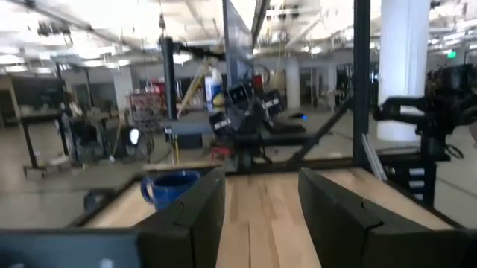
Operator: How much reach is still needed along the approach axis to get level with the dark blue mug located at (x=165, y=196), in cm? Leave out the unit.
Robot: 29.1
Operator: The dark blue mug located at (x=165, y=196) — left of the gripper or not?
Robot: Yes
